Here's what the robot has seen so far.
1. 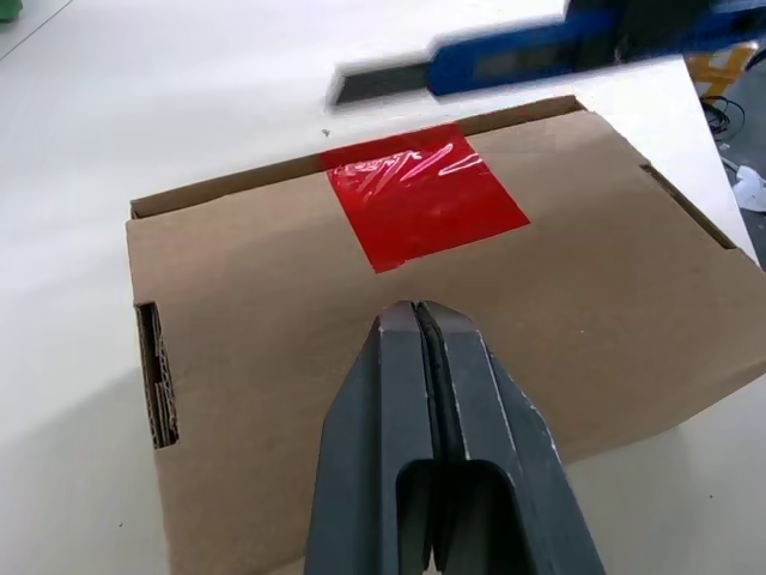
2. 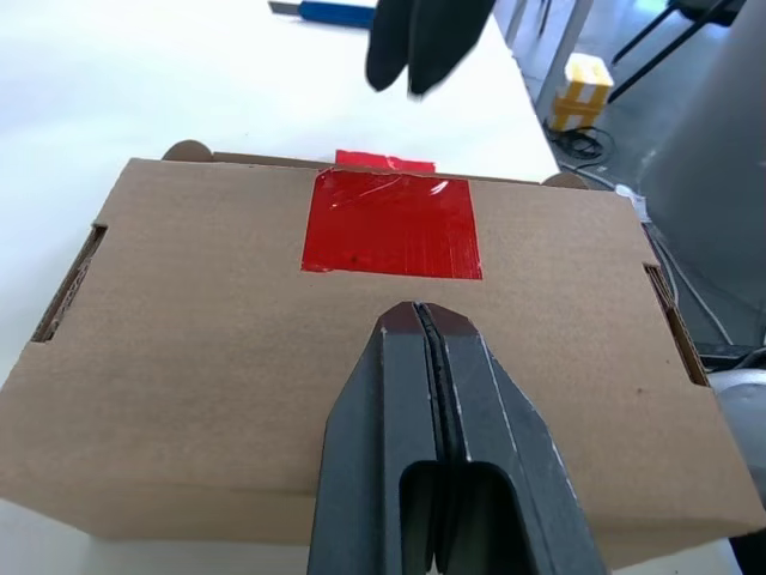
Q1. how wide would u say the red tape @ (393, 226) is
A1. I'd put it at 4.5 cm.

